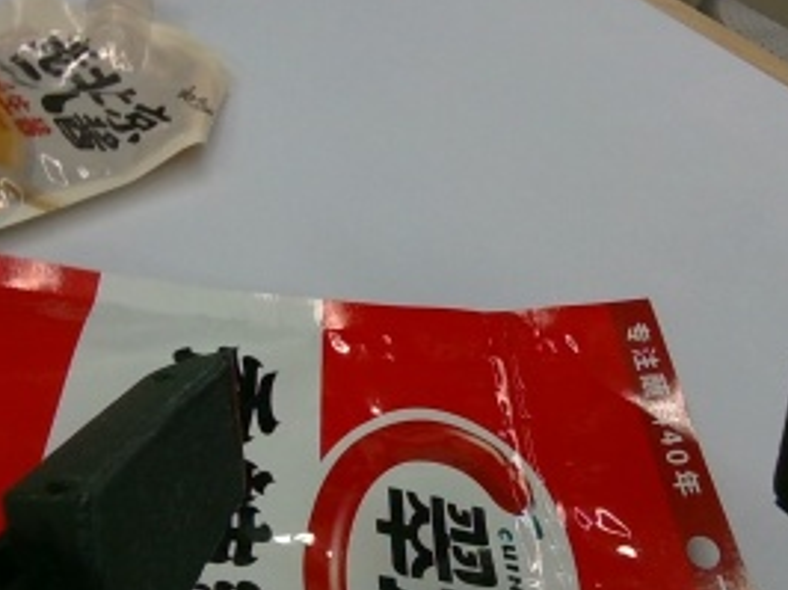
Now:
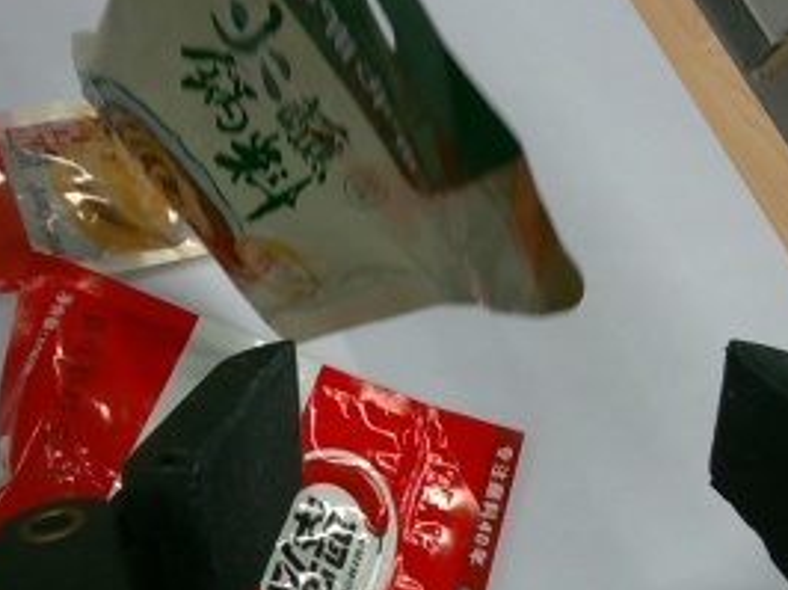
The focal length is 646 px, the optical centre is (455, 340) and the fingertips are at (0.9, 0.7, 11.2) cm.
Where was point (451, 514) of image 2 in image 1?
[613, 438]
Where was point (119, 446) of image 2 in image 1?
out of view
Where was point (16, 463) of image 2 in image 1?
out of view
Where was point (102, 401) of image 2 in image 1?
out of view
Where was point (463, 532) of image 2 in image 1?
[645, 456]
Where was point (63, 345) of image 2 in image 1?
out of view
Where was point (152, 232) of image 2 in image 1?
out of view
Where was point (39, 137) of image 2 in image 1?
out of view
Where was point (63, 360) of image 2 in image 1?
out of view
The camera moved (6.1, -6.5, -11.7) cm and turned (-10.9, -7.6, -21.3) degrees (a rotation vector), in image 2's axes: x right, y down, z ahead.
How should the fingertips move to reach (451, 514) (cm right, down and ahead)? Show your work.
Match in image 1: (613, 438)
Lens distortion: small
With the camera's turn undone = (613, 438) rotated by (10.9, 7.6, 21.3) degrees = (676, 386)
Shift in x = 676 - 451 = 225 px
Pixels from centre = 676 - 455 = 221 px
Depth = (focal length * move right - pixels from centre * move ahead) / shift = (646 * 6.1 - 221 * (-11.7)) / 225 = (3940.6 - (-2585.7)) / 225 = 6526.3 / 225 = 29.0 cm
Right of the camera = (x - centre x) * depth / focal length = (451 - 455) * 29.0 / 646 = -0.2 cm
Down from the camera = (y - centre y) * depth / focal length = (514 - 340) * 29.0 / 646 = 7.8 cm
Offset = (right, down, depth) - fingertips = (-0.2, 7.8, 29.0) - (0.9, 0.7, 11.2) = (-1.1, 7.1, 17.8) cm
Would the fingertips close on that exact spot? no
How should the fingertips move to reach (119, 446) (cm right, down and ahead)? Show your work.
Match in image 1: out of view, so can't triangulate
Estimated depth ≈ 24.8 cm
Right of the camera = (x - centre x) * depth / focal length = (119 - 455) * 24.8 / 646 = -12.9 cm
Down from the camera = (y - centre y) * depth / focal length = (446 - 340) * 24.8 / 646 = 4.1 cm
Offset = (right, down, depth) - fingertips = (-12.9, 4.1, 24.8) - (0.9, 0.7, 11.2) = (-13.8, 3.4, 13.6) cm
Would the fingertips close on that exact spot? no
